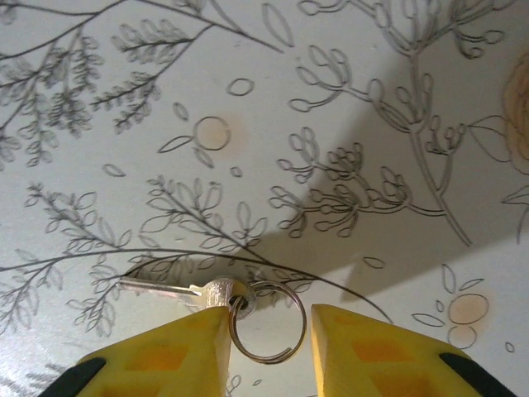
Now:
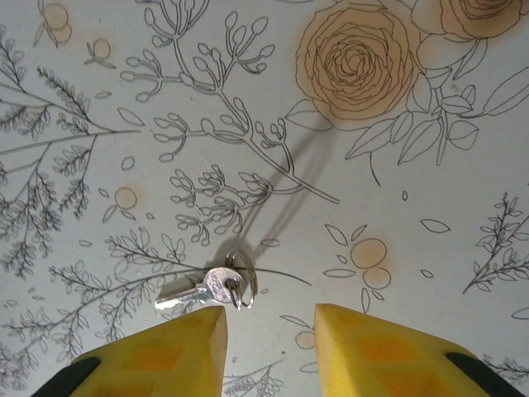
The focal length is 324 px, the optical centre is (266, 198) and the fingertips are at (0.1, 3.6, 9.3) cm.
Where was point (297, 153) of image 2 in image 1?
[458, 173]
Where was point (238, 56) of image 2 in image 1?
[458, 24]
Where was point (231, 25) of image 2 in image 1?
out of view
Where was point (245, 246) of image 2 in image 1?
[343, 257]
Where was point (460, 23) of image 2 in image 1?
out of view
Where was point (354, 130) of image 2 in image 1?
[527, 174]
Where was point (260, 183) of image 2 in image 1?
[401, 189]
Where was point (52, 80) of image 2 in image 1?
out of view
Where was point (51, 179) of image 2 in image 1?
[101, 55]
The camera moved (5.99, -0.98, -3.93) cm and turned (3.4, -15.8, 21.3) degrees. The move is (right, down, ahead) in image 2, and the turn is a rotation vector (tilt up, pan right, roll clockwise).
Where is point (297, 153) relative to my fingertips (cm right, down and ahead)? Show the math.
Same point in image 1: (458, 173)
Lens distortion: small
With the camera's turn undone = (458, 173) rotated by (-3.4, 15.8, -21.3) degrees = (575, 86)
Parallax in x = 575 - 297 = 278 px
Pixels from centre = 575 - 266 = 309 px
Depth = (focal length × move right - pixels from centre × move ahead) / parallax = (324 × 5.99 - 309 × (-3.93)) / 278 = (1940.76 - (-1214.37)) / 278 = 3155.13 / 278 = 11.3 cm
Right of the camera = (x - centre x) × depth / focal length = (297 - 266) × 11.3 / 324 = 1.1 cm
Down from the camera = (y - centre y) × depth / focal length = (153 - 198) × 11.3 / 324 = -1.6 cm
From the fingertips = (right, down, depth) - fingertips = (1.1, -1.6, 11.3) - (0.1, 3.6, 9.3) = (1.0, -5.2, 2.0) cm
Between the fingers? no
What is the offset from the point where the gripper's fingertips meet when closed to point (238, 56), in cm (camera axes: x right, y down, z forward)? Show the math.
Same point in image 1: (458, 24)
Lens distortion: small
With the camera's turn undone = (458, 24) rotated by (-3.4, 15.8, -21.3) degrees = (497, -67)
Parallax in x = 497 - 238 = 259 px
Pixels from centre = 497 - 266 = 231 px
Depth = (focal length × move right - pixels from centre × move ahead) / parallax = (324 × 5.99 - 231 × (-3.93)) / 259 = (1940.76 - (-907.83)) / 259 = 2848.59 / 259 = 11.0 cm
Right of the camera = (x - centre x) × depth / focal length = (238 - 266) × 11.0 / 324 = -1.0 cm
Down from the camera = (y - centre y) × depth / focal length = (56 - 198) × 11.0 / 324 = -4.8 cm
From the fingertips = (right, down, depth) - fingertips = (-1.0, -4.8, 11.0) - (0.1, 3.6, 9.3) = (-1.1, -8.4, 1.7) cm
Between the fingers? no
